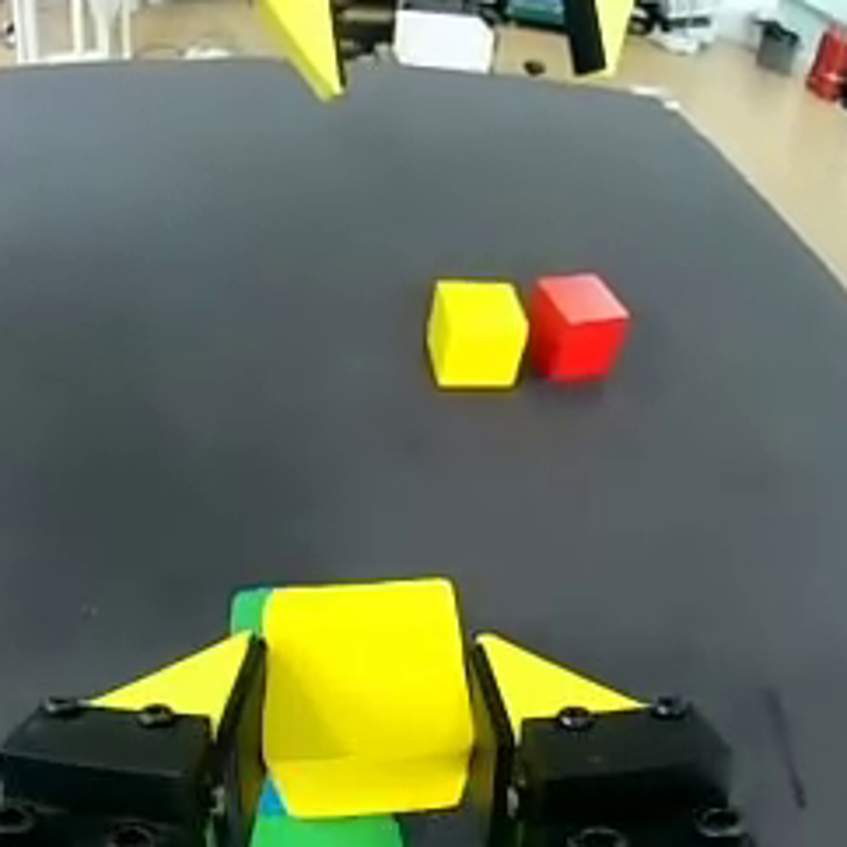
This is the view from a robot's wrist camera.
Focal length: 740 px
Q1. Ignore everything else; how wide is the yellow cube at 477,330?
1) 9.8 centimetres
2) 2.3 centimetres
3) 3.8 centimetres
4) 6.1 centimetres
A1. 3) 3.8 centimetres

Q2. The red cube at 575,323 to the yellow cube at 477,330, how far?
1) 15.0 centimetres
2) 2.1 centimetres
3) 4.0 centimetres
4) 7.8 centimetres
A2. 3) 4.0 centimetres

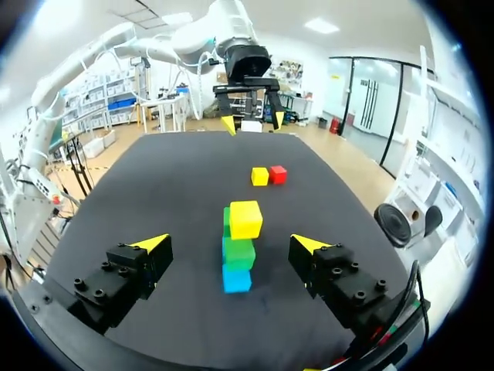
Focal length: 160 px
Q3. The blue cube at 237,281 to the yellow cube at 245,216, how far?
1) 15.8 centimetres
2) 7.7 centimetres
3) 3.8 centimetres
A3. 2) 7.7 centimetres

